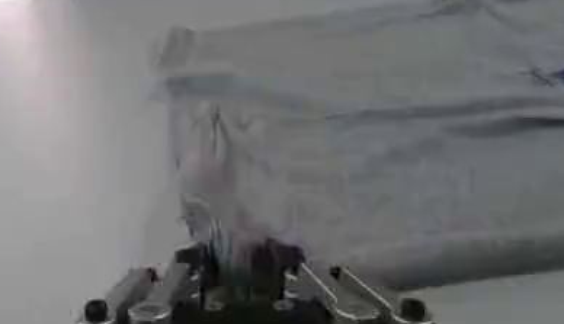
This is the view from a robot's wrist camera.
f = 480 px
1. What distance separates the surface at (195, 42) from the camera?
approximately 44.8 centimeters
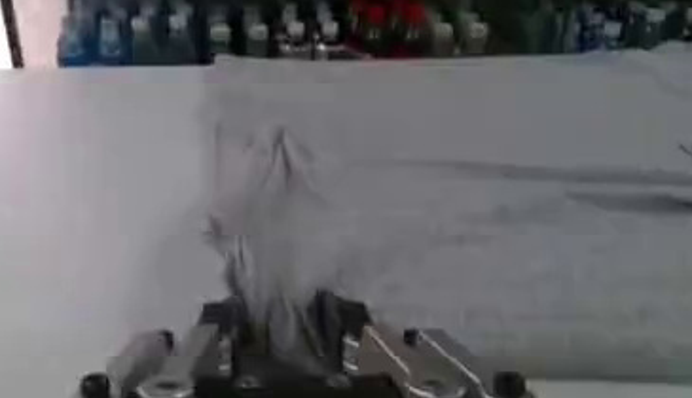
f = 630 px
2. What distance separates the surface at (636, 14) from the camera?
approximately 128.0 centimeters
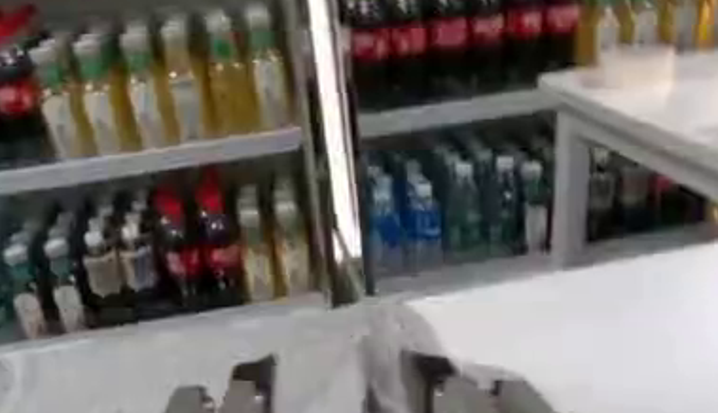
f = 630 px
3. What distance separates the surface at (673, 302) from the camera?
approximately 38.8 centimeters
